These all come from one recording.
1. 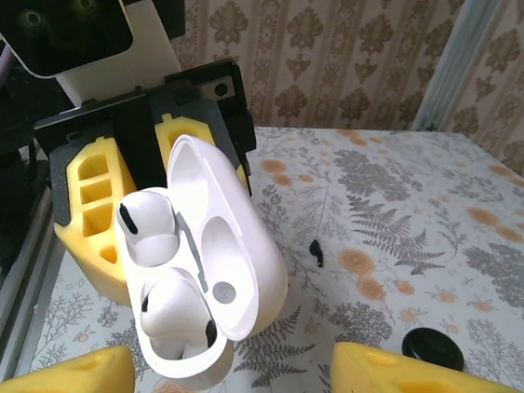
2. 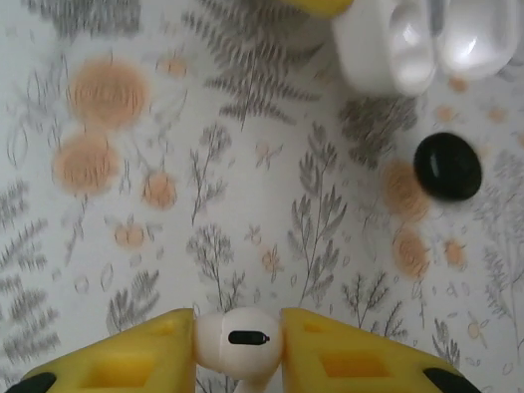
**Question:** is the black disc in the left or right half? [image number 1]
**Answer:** right

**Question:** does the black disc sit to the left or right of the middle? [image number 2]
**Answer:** right

